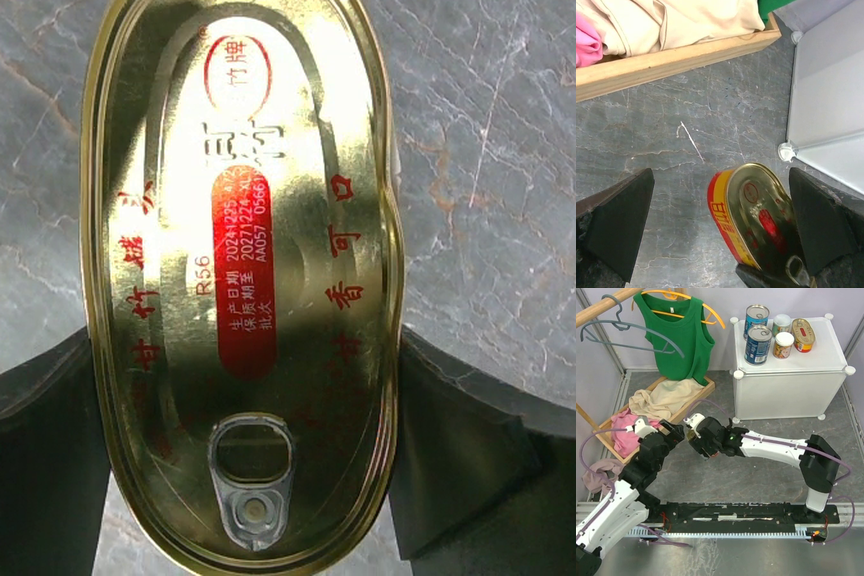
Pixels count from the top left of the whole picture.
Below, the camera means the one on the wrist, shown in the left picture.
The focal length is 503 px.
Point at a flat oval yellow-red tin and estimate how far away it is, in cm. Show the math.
Location: (243, 255)
Edges: (83, 267), (402, 267)
Size in pixels = 402 - 83 = 319 px
Real size ≈ 7.4 cm
Depth = focal length * real size / size in pixels = 503 * 7.4 / 319 = 11.7 cm
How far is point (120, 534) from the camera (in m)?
0.263
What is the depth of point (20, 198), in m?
0.237
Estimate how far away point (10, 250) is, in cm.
24.0
